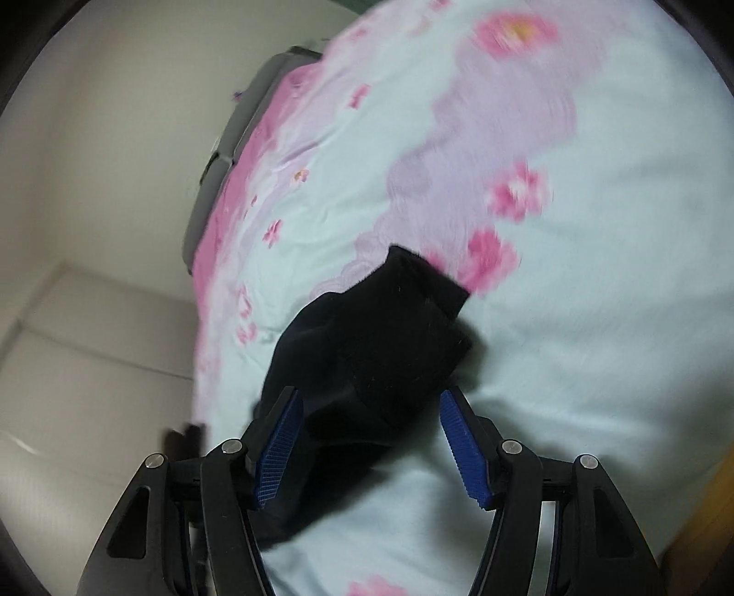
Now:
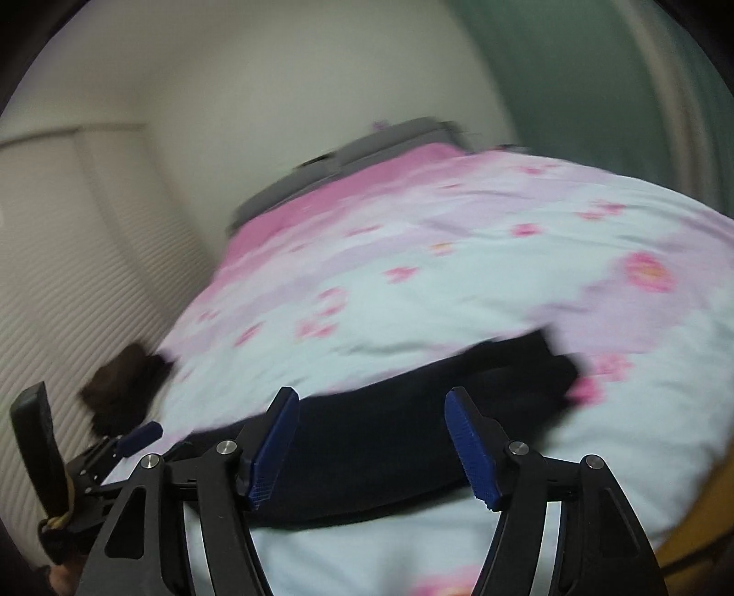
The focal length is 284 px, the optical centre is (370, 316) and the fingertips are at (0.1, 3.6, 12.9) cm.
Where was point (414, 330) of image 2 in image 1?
[295, 286]
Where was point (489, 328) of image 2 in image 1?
[351, 235]
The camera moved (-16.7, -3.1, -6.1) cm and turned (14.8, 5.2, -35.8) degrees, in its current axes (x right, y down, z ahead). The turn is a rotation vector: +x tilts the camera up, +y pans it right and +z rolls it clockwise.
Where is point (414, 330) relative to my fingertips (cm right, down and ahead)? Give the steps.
In image 1: (295, 286)
Lens distortion: small
Without the rotation = (295, 286) rotated by (-14.8, -5.2, 35.8) degrees = (280, 308)
Parallax in x = 280 - 414 = -134 px
Pixels from centre = 280 - 370 = -90 px
Depth = (focal length * move right - pixels from centre * move ahead) / parallax = (284 * (-16.7) - (-90) * (-6.1)) / (-134) = (-4742.8 - 549) / (-134) = -5291.8 / (-134) = 39.5 cm
Right of the camera = (x - centre x) * depth / focal length = (414 - 370) * 39.5 / 284 = 6.1 cm
Down from the camera = (y - centre y) * depth / focal length = (330 - 316) * 39.5 / 284 = 1.9 cm
Offset = (right, down, depth) - fingertips = (6.1, 1.9, 39.5) - (0.1, 3.6, 12.9) = (6.0, -1.7, 26.6) cm
Between the fingers? no
